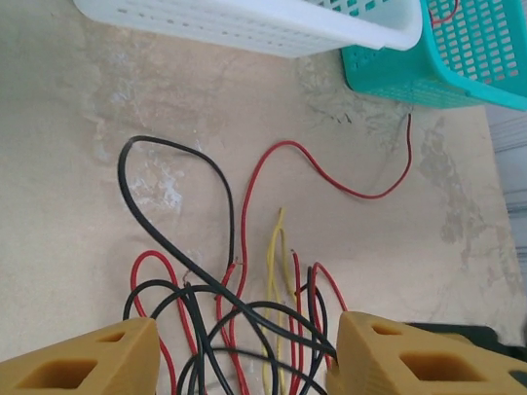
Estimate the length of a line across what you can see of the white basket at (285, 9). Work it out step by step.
True size ≈ 24.0 cm
Edge pixels: (80, 9), (420, 9)
Size in the image = 420 − 80 = 340 px
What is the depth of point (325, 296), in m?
0.324
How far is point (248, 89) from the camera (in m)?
0.313
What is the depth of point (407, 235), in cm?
41.3
